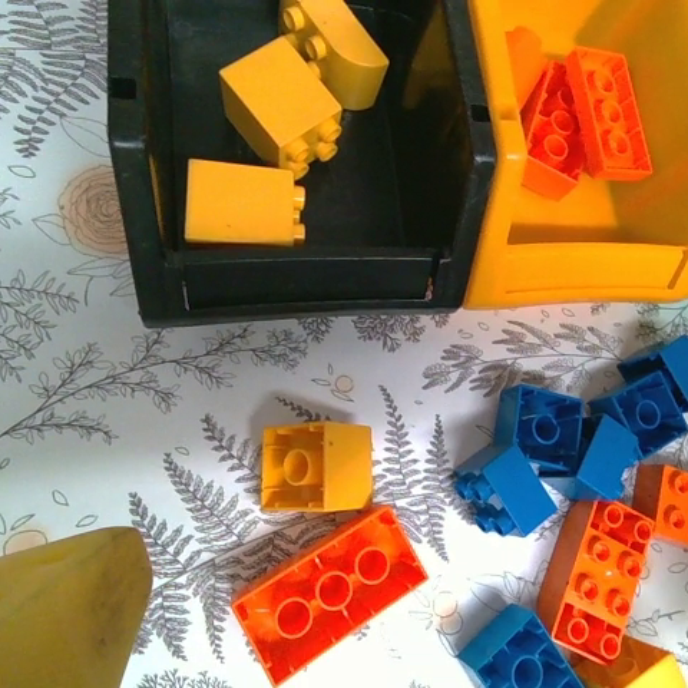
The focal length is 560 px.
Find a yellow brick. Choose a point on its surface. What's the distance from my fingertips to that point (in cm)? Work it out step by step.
Where the fingertips would meet: pixel (425, 549), depth ≈ 9.4 cm
Yellow brick: pixel (316, 462), depth ≈ 20.3 cm
Ahead = object depth - fingertip depth = 20.3 - 9.4 = 10.9 cm
Right of the fingertips ≈ -3.8 cm
Down from the fingertips ≈ 0.8 cm
Straight-line distance = sqrt(ahead^2 + right^2 + down^2) = sqrt(10.9^2 + (-3.8)^2 + 0.8^2) = 11.6 cm
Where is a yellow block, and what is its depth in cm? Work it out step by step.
Position in the image: (277, 103)
Opposite edges: (240, 136), (323, 84)
Apparent size = sqrt((323 - 240)^2 + (136 - 84)^2) = 98 px
Physical size ≈ 4.0 cm
Depth = focal length * physical size / apparent size = 560 * 4.0 / 98 = 22.9 cm
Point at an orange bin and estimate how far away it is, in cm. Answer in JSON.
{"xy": [608, 218], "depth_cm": 29.7}
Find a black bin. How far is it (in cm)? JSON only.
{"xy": [392, 218], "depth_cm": 25.8}
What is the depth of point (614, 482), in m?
0.23
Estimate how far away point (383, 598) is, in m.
0.20
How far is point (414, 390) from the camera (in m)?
0.25
